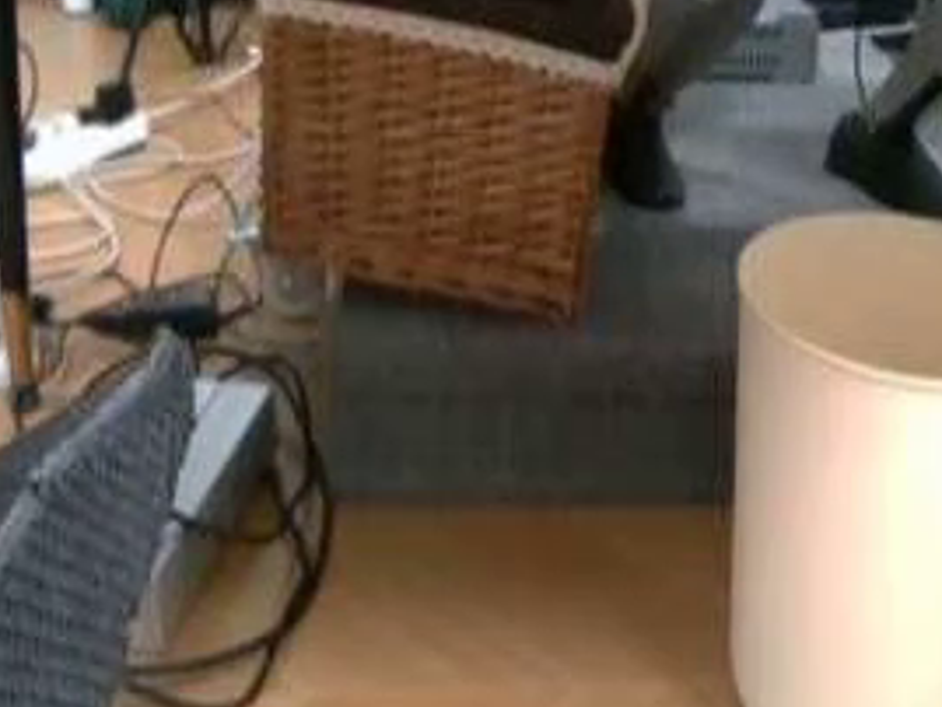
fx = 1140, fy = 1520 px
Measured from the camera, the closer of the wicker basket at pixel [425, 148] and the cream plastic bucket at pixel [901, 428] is the cream plastic bucket.
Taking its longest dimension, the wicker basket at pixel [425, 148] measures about 29.4 cm.
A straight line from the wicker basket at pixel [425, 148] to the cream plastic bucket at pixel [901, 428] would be 49.2 cm long.
